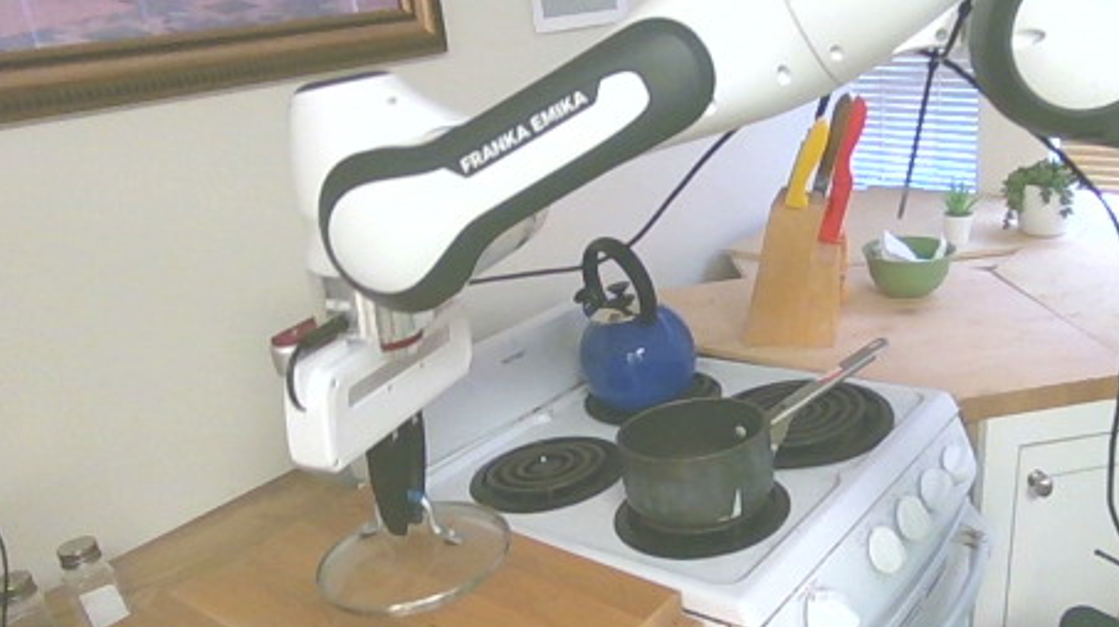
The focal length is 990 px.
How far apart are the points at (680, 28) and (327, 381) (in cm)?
33.1
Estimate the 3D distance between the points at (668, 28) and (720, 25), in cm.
3.0
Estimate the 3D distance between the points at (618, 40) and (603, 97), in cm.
3.1
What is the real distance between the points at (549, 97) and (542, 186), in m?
0.049
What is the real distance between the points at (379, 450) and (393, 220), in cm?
25.0
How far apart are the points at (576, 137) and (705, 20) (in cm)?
9.5
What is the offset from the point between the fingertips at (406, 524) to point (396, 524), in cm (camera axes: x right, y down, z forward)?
-0.5, -0.2, -1.1
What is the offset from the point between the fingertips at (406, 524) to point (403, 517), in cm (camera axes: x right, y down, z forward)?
0.3, -0.8, -1.8
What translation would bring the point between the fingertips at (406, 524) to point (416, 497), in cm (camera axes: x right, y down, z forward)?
1.0, -2.3, -0.8
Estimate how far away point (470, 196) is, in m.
0.565
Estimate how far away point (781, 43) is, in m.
0.551
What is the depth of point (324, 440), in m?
0.672
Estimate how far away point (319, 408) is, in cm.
66.7
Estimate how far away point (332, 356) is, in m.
0.685
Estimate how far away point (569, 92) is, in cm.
54.2
